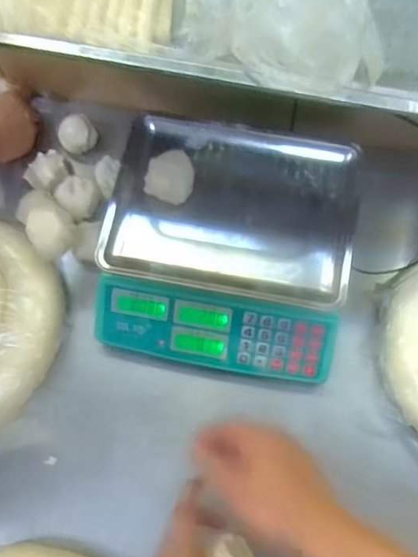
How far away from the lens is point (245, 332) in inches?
24.44

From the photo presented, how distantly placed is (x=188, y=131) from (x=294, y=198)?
0.15m

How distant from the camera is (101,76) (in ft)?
2.61

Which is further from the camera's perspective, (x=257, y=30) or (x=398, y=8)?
(x=398, y=8)

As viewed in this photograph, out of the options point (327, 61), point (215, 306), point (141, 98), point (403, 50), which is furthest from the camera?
point (141, 98)

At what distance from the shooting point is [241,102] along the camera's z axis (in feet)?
2.65

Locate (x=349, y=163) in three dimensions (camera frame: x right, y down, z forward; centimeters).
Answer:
(16.0, -13.0, 61.3)

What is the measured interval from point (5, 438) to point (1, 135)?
1.223 feet

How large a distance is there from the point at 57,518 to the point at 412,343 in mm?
452

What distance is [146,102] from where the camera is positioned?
2.698ft

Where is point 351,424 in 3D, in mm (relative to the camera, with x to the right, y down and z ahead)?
(173, 177, 656)

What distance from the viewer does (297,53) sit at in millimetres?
474

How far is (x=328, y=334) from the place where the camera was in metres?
0.60

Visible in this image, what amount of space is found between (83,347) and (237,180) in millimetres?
270

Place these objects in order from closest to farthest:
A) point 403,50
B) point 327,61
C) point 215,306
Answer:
point 327,61 → point 403,50 → point 215,306

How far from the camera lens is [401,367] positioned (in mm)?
610

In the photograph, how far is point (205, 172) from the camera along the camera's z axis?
628mm

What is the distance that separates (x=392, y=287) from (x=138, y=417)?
13.44 inches

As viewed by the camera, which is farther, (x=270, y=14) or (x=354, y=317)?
(x=354, y=317)

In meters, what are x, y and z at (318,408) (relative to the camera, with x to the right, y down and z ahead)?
(0.134, 0.158, 0.661)

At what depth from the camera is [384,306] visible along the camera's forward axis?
63.3 centimetres

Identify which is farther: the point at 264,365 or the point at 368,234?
the point at 368,234

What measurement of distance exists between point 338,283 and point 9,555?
0.45 m
